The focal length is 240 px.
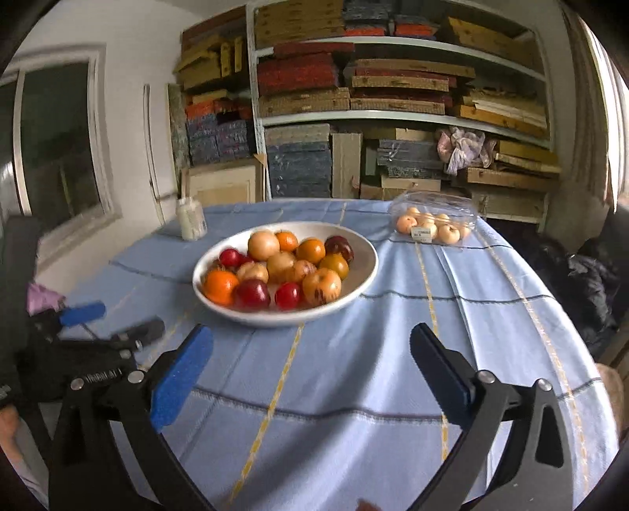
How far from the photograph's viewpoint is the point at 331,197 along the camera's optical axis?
142.0cm

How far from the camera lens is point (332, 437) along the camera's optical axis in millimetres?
139

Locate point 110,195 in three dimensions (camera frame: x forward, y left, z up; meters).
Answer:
(1.036, 1.192, 0.374)

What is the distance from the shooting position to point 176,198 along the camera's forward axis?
1498 mm

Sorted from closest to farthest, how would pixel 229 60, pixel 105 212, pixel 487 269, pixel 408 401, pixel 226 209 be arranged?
pixel 408 401
pixel 487 269
pixel 226 209
pixel 105 212
pixel 229 60

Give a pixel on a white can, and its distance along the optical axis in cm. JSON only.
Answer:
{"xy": [192, 219], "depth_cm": 48.3}

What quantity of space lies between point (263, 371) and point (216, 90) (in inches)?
71.76

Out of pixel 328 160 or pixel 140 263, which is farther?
pixel 328 160

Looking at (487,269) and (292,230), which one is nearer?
(487,269)

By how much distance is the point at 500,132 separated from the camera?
0.893 meters

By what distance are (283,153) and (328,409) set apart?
4.568 feet

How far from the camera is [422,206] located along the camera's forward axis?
0.436 meters

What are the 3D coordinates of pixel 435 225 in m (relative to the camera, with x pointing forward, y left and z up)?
(0.415, -0.238, 0.064)

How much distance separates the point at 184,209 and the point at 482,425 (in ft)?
1.823

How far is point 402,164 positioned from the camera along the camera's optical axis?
3.867 ft

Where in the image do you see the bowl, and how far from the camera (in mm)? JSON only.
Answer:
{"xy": [370, 253], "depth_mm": 326}

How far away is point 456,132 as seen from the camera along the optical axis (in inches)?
40.30

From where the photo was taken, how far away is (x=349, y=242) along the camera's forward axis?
1.230 feet

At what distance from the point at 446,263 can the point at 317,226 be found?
0.746 ft
